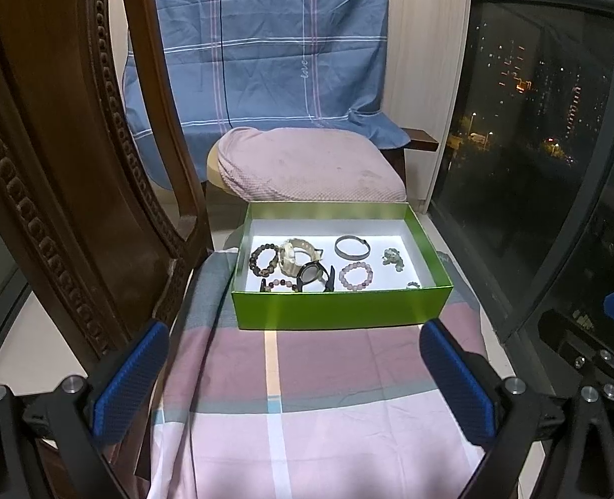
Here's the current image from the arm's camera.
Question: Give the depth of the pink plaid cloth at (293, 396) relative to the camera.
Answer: 31.7 cm

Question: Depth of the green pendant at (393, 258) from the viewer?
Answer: 50.0 cm

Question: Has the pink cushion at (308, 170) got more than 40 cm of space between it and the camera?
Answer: Yes

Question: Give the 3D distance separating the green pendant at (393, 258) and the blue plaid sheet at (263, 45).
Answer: 86.6 cm

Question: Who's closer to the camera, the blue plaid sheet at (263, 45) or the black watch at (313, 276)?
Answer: The black watch

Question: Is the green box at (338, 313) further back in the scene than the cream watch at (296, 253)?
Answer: No

